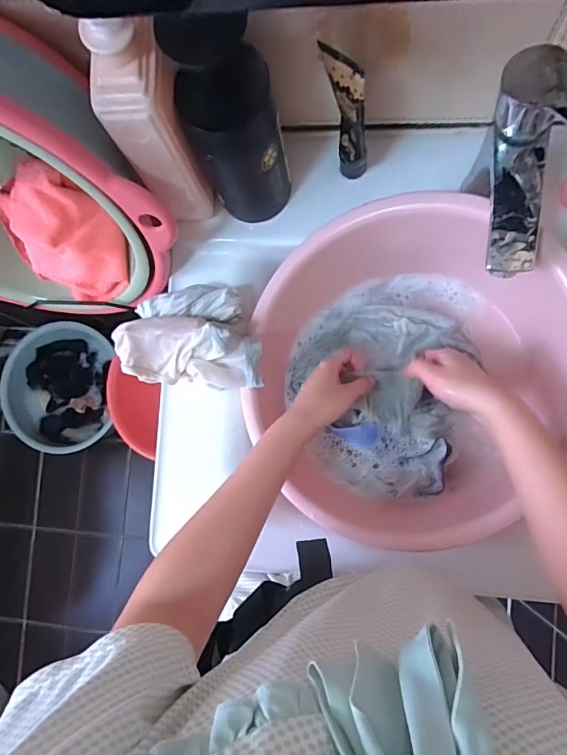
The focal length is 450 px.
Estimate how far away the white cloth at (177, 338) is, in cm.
49.8
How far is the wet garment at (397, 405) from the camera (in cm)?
53.4
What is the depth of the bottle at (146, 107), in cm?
40.9
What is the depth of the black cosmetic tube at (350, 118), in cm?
42.6
